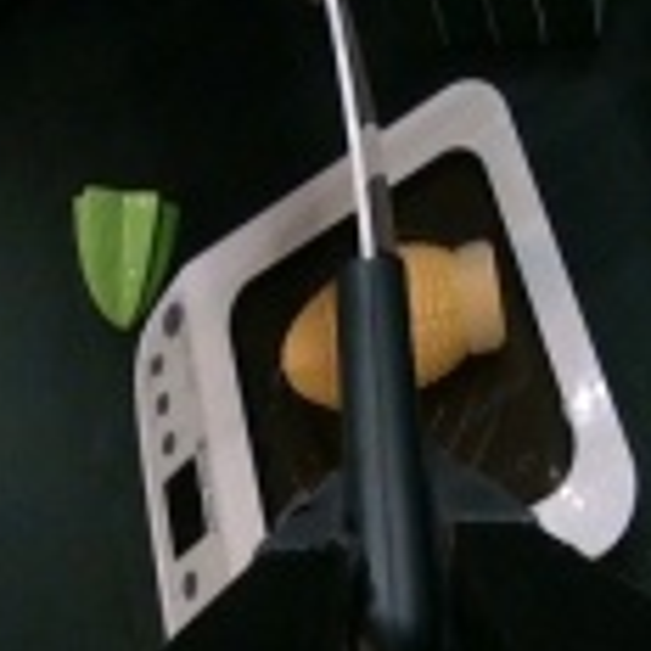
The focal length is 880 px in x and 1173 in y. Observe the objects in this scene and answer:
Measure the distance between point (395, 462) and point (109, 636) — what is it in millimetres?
281

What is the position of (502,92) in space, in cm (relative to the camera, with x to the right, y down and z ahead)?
(7.6, -7.5, 38.5)

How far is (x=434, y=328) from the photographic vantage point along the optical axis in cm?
29.9

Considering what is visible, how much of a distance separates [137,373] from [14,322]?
0.358 ft

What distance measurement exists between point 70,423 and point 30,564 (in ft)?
0.173

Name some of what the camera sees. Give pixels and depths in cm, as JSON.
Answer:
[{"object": "dark handle", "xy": [367, 535], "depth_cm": 11.9}]

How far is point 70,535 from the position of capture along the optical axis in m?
0.399

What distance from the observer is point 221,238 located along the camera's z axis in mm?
421

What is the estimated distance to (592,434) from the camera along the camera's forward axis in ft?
0.963

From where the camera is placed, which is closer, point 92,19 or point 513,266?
point 513,266

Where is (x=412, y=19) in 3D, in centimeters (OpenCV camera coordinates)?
(3.8, -10.0, 39.5)

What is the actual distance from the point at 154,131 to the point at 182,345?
0.125m

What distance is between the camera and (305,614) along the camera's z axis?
95 mm

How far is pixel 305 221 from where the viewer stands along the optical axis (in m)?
0.369

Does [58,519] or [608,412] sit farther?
[58,519]

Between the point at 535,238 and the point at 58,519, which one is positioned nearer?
the point at 535,238

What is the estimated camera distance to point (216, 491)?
13.57 inches

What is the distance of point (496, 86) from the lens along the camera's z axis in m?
0.387
